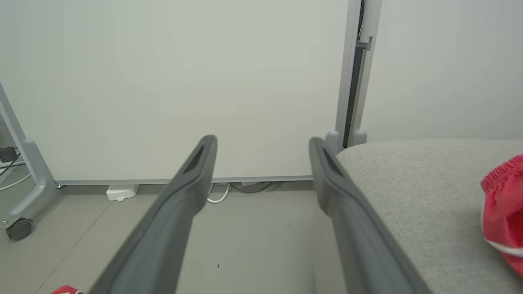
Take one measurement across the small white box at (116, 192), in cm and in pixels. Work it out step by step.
Real span ≈ 10.0 cm
Edges: (106, 193), (136, 192)
Span in the image = √((136 - 106)² + (193 - 192)²) = 30 px
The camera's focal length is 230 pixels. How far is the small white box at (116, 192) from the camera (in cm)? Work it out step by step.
Distance = focal length × real span / span in the image = 230 × 10.0 / 30 = 76.7 cm
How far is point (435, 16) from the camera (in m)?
0.55
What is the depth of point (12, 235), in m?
0.64
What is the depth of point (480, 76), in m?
0.61
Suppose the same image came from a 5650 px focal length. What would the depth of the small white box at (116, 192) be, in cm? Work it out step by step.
Distance = focal length × real span / span in the image = 5650 × 10.0 / 30 = 1883.3 cm
